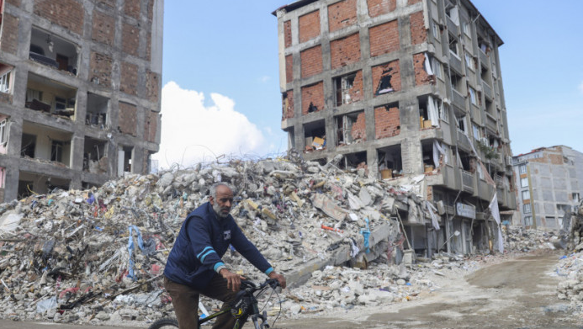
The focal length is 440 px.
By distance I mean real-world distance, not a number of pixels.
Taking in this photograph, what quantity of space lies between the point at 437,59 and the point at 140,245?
23.7m

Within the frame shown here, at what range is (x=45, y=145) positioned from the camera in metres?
25.0

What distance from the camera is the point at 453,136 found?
1118 inches

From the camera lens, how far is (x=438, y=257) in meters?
22.5

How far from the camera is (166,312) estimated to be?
874 cm

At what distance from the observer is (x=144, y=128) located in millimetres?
29506

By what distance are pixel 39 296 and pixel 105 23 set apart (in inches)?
908

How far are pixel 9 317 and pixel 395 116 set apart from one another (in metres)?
23.8

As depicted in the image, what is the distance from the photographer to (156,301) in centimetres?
896

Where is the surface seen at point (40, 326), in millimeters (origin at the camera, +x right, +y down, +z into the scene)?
(-4511, 2927, 7541)

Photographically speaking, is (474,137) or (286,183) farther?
(474,137)

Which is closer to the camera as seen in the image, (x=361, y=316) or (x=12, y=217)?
(x=361, y=316)

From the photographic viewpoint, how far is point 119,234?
11.5m

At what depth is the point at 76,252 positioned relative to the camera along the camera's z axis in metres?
10.8

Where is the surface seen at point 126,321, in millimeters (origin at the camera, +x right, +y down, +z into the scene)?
(-3223, 3064, 8334)

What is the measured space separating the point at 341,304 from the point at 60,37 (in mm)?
23788

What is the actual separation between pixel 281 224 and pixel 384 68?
18123 millimetres

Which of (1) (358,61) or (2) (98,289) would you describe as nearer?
(2) (98,289)

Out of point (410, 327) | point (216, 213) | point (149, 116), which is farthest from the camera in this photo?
point (149, 116)

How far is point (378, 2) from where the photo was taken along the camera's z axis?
98.3 ft

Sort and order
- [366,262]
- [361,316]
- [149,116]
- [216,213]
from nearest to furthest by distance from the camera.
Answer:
[216,213] → [361,316] → [366,262] → [149,116]

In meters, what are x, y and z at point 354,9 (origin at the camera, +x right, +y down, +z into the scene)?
(4.22, -10.47, 30.79)

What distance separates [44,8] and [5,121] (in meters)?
7.19
